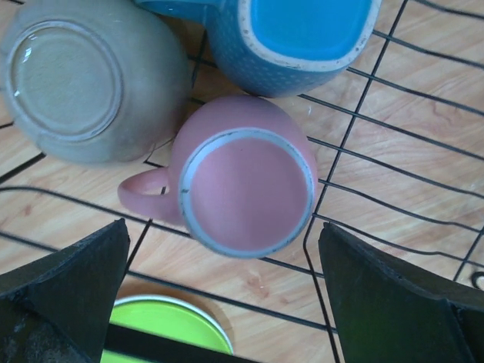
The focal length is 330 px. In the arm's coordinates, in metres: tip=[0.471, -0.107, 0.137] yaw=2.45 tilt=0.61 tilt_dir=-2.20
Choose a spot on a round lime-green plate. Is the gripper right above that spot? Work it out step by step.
Round lime-green plate: at (156, 314)
Going straight down, the gripper lands at: (223, 226)
Offset right in the picture ≈ -0.063 m
Offset up in the picture ≈ -0.135 m
Picture right, in the arm's axes = (cos(yaw), sin(yaw)) = (cos(2.45), sin(2.45)) = (-0.770, 0.638)
Picture up, in the arm's axes = (-sin(yaw), cos(yaw)) = (-0.638, -0.770)
Move = offset right × picture right + offset up × picture up = -0.063 × (-0.770, 0.638) + (-0.135) × (-0.638, -0.770) = (0.135, 0.064) m
Target = tip + move = (0.471, -0.107) + (0.135, 0.064) = (0.606, -0.043) m
Distance to move = √(0.135² + 0.064²) = 0.149 m
Lined up (within 0.02 m)? 0.149 ≥ 0.02, so no
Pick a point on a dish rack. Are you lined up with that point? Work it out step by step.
Dish rack: at (455, 217)
Going straight down, the gripper lands at: (223, 226)
Offset right in the picture ≈ 0.190 m
Offset up in the picture ≈ -0.040 m (as if seen from straight overhead; perspective puts the point's pixel above the landing spot)
Picture right, in the arm's axes = (cos(yaw), sin(yaw)) = (cos(2.45), sin(2.45)) = (-0.770, 0.638)
Picture up, in the arm's axes = (-sin(yaw), cos(yaw)) = (-0.638, -0.770)
Move = offset right × picture right + offset up × picture up = 0.190 × (-0.770, 0.638) + (-0.040) × (-0.638, -0.770) = (-0.121, 0.152) m
Target = tip + move = (0.471, -0.107) + (-0.121, 0.152) = (0.350, 0.045) m
Distance to move = √((-0.121)² + 0.152²) = 0.194 m
Lined up (within 0.02 m)? 0.194 ≥ 0.02, so no
